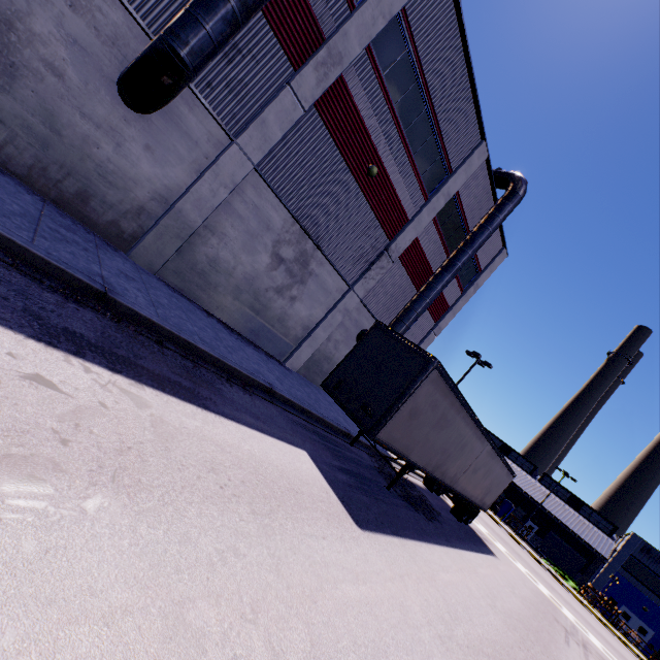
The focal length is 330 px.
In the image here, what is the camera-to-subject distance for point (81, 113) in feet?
27.3

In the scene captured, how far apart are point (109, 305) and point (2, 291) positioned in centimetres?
206

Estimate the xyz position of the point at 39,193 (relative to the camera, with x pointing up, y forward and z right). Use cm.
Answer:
(355, 857, -754)

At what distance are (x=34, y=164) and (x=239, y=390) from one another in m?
7.65

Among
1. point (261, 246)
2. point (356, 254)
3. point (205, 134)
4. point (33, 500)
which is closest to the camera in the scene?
point (33, 500)

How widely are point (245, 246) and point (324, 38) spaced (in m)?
7.13

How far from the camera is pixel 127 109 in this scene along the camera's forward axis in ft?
28.8

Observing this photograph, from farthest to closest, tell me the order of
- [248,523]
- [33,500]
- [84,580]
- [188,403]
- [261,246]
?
[261,246] > [188,403] > [248,523] > [33,500] > [84,580]

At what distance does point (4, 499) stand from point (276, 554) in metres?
2.84

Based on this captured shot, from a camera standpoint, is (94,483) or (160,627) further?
(94,483)

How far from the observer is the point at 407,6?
11594mm

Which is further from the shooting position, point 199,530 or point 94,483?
point 199,530

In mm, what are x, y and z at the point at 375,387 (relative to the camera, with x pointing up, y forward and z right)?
(-1658, 9562, 1330)

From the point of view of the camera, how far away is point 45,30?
742 cm

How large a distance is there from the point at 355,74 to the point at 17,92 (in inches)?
383

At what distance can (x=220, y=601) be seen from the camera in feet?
9.57

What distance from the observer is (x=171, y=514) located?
11.0 ft

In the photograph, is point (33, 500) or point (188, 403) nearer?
point (33, 500)

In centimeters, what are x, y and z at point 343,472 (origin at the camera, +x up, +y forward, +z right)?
(-395, 912, 38)

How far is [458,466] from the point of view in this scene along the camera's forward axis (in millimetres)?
13508

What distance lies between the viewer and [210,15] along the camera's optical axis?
24.4 ft

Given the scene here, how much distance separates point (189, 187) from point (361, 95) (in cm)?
717

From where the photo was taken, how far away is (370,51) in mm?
11586
